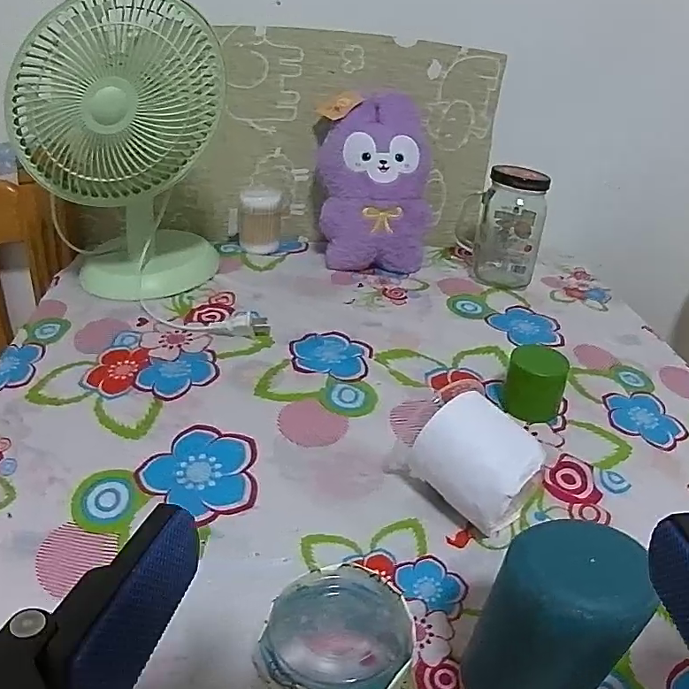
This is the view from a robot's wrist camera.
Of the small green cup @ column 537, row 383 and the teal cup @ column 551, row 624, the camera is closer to the teal cup.
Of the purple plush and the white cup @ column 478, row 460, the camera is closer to the white cup.
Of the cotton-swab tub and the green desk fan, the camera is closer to the green desk fan.
